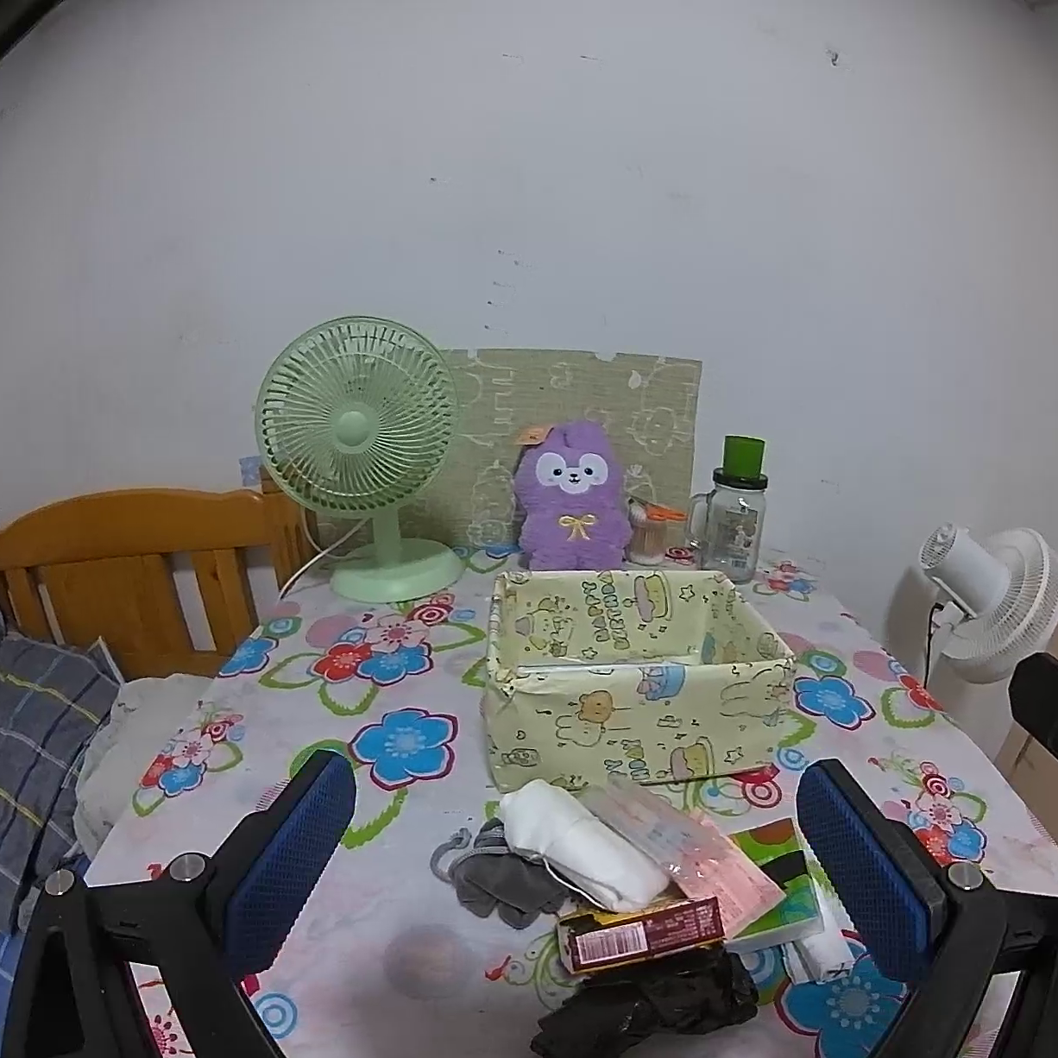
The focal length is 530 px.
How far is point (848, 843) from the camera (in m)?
0.08
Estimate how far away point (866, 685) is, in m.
0.47
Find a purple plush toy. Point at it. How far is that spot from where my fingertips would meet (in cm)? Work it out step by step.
Where the fingertips would meet: pixel (573, 741), depth ≈ 13.1 cm
Purple plush toy: pixel (566, 484), depth ≈ 65.1 cm
Ahead = object depth - fingertip depth = 65.1 - 13.1 = 52.0 cm
Right of the fingertips ≈ -1.0 cm
Down from the fingertips ≈ -18.3 cm
Total distance = sqrt(ahead^2 + right^2 + down^2) = sqrt(52.0^2 + (-1.0)^2 + (-18.3)^2) = 55.1 cm
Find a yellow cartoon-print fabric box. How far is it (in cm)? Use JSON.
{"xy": [647, 676], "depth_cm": 30.7}
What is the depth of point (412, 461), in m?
0.52
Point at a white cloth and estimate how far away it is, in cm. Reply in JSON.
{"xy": [547, 823], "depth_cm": 24.8}
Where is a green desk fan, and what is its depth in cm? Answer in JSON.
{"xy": [355, 403], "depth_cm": 45.8}
